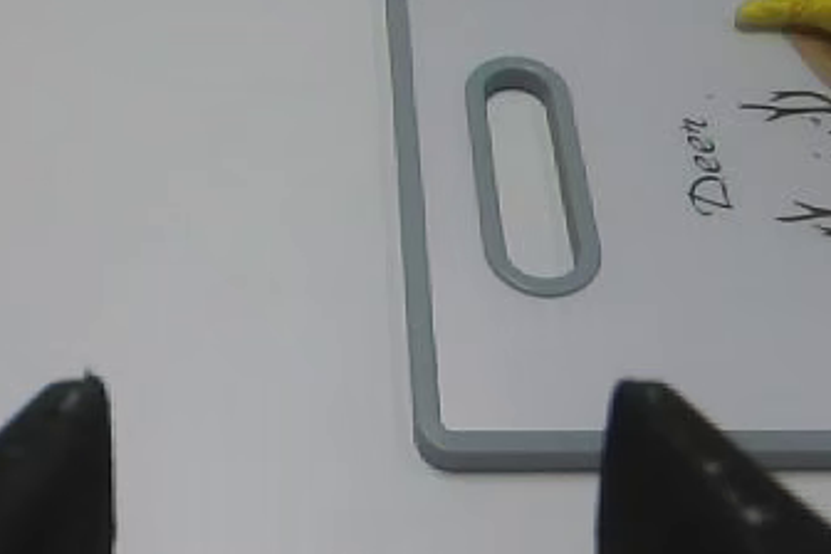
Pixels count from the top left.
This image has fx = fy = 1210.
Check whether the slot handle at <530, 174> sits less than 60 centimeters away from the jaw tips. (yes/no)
yes
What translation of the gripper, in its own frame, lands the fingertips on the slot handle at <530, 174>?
6.9 centimeters to the right, 9.2 centimeters down, 31.4 centimeters forward
